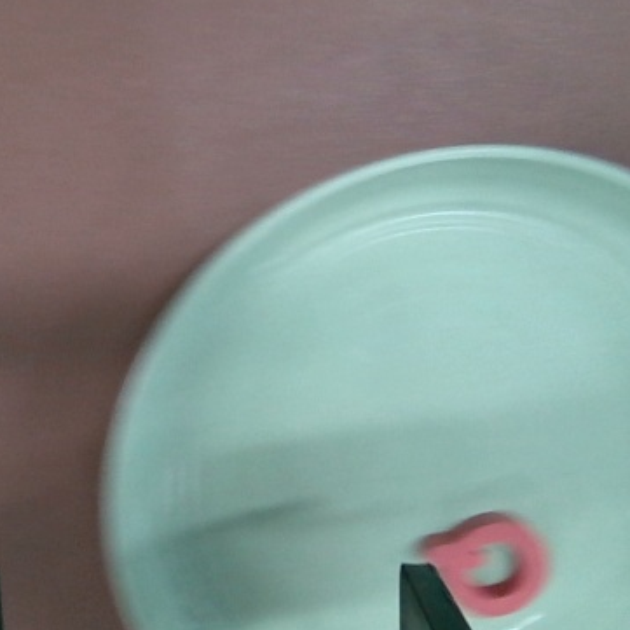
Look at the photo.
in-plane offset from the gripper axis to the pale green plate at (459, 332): Right by 0.07 metres / up by 0.06 metres
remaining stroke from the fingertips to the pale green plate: 0.04 metres
